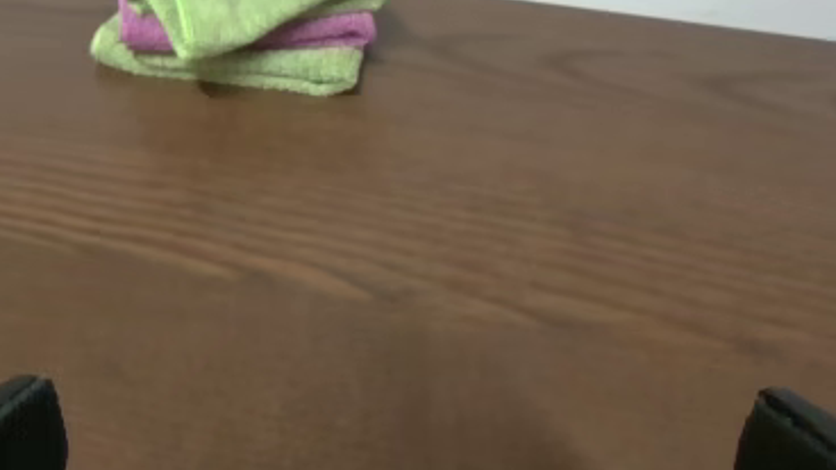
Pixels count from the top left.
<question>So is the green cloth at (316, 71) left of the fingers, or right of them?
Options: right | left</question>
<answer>left</answer>
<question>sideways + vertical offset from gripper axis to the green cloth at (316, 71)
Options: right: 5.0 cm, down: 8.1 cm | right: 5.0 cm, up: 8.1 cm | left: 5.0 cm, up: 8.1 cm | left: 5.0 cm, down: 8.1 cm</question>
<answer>left: 5.0 cm, down: 8.1 cm</answer>
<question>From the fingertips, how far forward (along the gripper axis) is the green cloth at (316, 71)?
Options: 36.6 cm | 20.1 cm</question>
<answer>36.6 cm</answer>
